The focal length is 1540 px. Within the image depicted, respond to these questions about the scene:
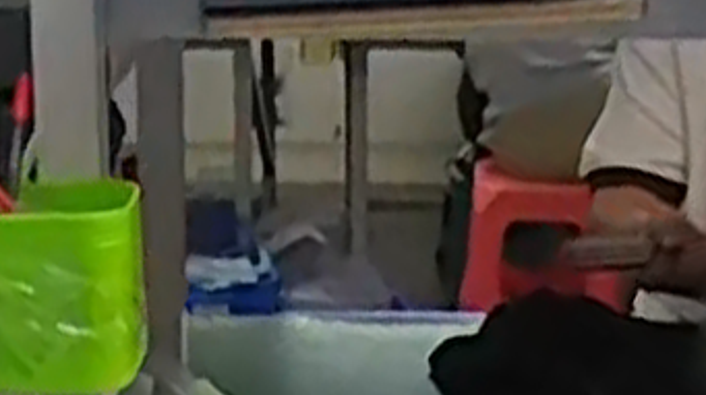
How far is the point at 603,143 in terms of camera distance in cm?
171.2

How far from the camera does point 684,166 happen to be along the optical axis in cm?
167.9

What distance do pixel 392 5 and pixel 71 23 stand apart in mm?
148

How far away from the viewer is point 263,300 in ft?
9.743

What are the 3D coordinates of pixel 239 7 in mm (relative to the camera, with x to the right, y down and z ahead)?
(-54, -90, 722)

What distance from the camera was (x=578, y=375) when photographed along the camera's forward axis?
1341mm

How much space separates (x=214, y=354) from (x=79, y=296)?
710 millimetres

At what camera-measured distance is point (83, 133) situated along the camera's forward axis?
71.0 centimetres

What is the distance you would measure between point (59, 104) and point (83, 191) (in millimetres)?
42

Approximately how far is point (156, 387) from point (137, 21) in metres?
0.276

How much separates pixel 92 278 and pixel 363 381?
0.710m

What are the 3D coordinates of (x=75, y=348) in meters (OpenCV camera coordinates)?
(-0.119, 0.065, 0.665)

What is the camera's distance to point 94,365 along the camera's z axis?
671 mm

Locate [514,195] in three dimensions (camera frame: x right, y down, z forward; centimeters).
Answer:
(30.7, -0.5, 294.4)

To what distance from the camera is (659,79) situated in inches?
62.87

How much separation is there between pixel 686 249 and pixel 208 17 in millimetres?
778

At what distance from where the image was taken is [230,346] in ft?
4.454

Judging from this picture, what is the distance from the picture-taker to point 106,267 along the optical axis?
0.659 m
